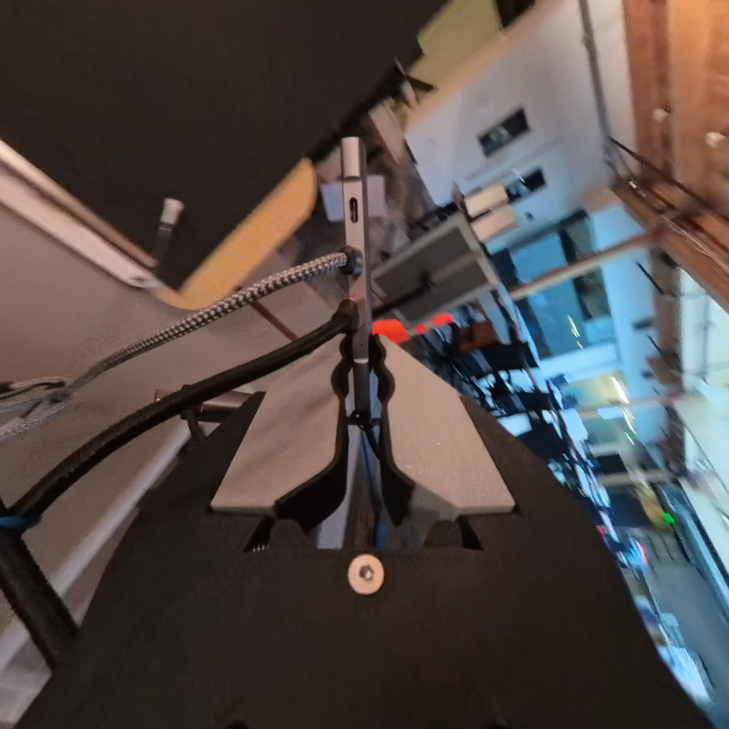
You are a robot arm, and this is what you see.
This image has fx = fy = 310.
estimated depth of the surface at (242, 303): 10cm
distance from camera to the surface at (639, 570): 495cm
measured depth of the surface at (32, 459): 29cm
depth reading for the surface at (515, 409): 374cm
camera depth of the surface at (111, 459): 34cm
